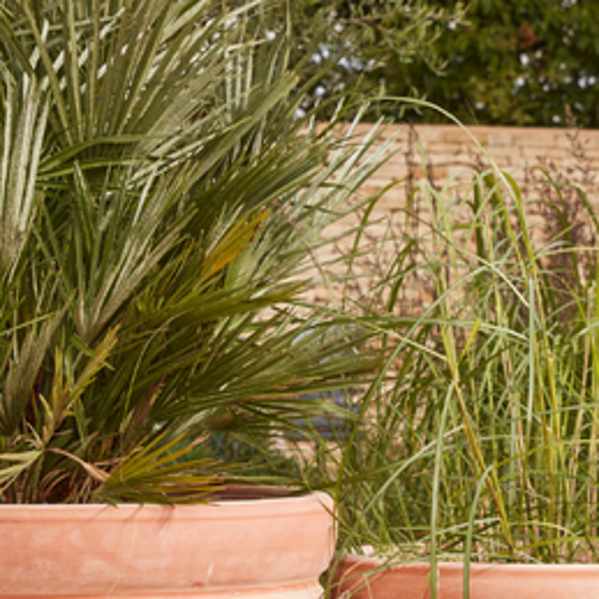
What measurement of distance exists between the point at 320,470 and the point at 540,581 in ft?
2.09

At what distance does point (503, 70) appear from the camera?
50.3ft

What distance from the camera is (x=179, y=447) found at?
239 cm

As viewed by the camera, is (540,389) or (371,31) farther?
(371,31)

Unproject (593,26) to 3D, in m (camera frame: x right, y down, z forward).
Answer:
(2.55, -2.37, 15.27)

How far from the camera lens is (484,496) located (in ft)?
8.73

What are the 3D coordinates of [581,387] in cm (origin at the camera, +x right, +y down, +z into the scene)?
(44, 14, 273)

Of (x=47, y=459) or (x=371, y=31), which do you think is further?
(x=371, y=31)

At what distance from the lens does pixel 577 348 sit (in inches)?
108

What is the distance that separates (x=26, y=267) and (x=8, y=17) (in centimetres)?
36

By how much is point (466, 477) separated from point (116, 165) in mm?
716

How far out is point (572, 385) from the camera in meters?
2.80

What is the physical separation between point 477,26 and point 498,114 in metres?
0.79

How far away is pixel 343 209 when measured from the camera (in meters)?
2.93

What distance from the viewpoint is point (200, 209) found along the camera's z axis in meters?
2.43

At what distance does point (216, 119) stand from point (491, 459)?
0.66 m

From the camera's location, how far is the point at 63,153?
7.72 feet

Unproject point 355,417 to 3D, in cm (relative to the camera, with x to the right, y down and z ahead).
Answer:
(8, 18, 266)

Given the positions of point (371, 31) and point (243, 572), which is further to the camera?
point (371, 31)

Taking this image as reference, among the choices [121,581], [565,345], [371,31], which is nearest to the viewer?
[121,581]

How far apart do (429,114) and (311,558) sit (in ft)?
41.6

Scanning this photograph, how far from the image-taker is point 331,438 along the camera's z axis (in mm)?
3120

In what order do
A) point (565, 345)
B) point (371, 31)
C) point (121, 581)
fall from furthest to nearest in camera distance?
point (371, 31), point (565, 345), point (121, 581)
